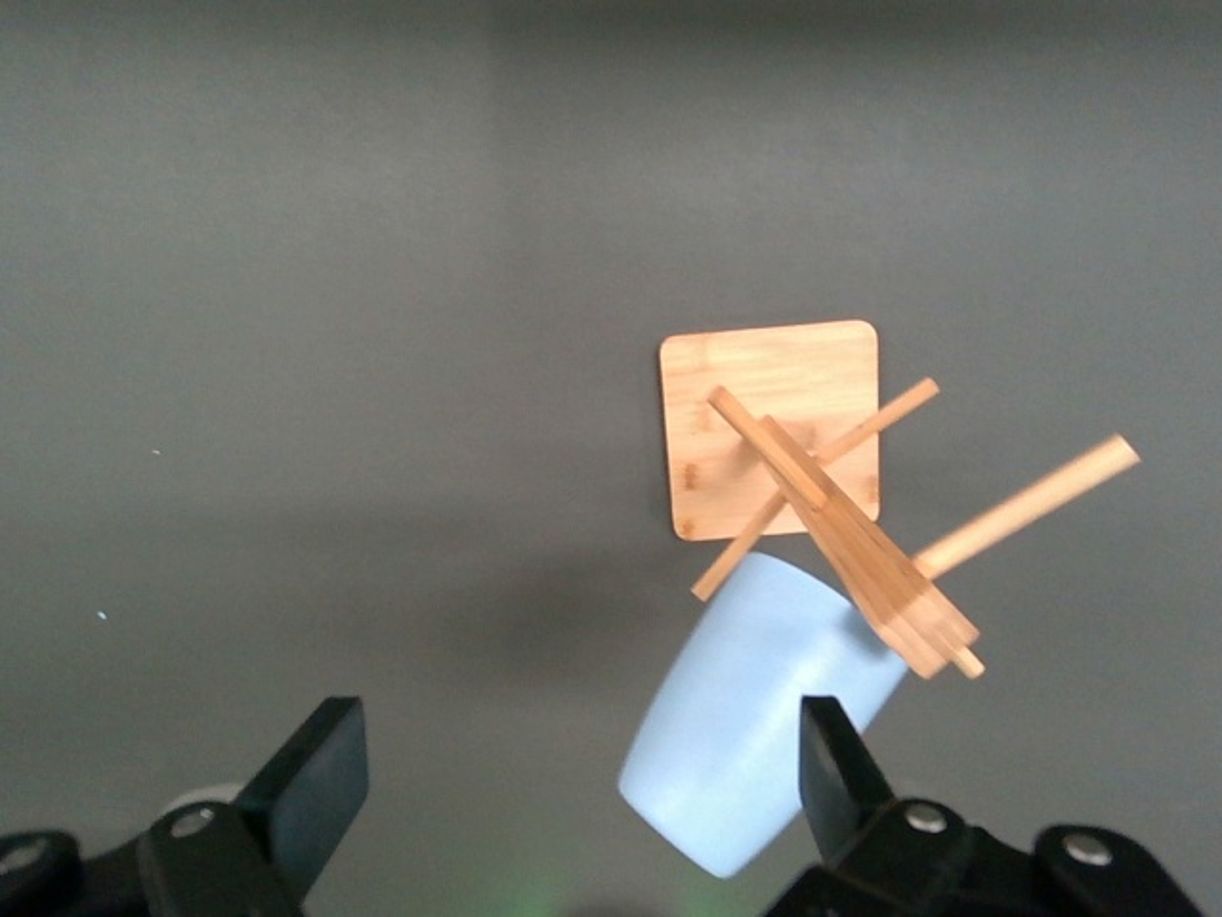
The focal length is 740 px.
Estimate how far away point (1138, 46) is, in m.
0.514
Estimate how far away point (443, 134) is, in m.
0.533
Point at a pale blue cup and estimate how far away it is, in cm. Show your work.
Position in the image: (711, 768)
Edge pixels: (656, 828), (841, 597)
Size in pixels = sqrt((841 - 656)^2 + (828 - 597)^2) = 296 px
True size: about 10.8 cm
Distance from the camera = focal length * true size / size in pixels = 740 * 10.8 / 296 = 27.0 cm
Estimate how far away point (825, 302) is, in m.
0.555
